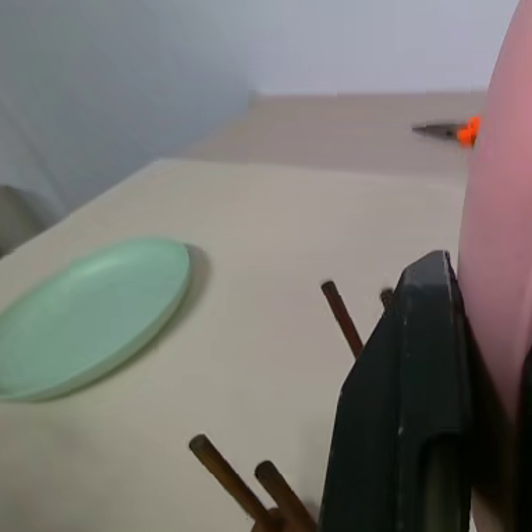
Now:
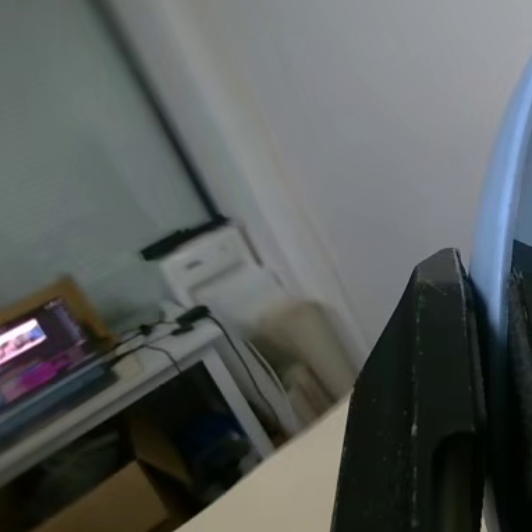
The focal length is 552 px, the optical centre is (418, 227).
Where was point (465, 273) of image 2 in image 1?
on the gripper
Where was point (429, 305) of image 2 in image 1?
on the gripper
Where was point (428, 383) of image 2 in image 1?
on the gripper
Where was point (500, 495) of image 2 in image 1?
on the gripper
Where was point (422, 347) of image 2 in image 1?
on the gripper
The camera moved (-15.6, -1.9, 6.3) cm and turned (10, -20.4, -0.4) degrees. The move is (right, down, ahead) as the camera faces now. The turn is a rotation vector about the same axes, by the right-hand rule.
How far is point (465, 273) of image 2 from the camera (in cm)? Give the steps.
In image 1: it moves with the camera, so can't triangulate
Estimated depth ≈ 8.0 cm
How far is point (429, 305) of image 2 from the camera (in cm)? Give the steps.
In image 1: it moves with the camera, so can't triangulate
Estimated depth ≈ 7.1 cm
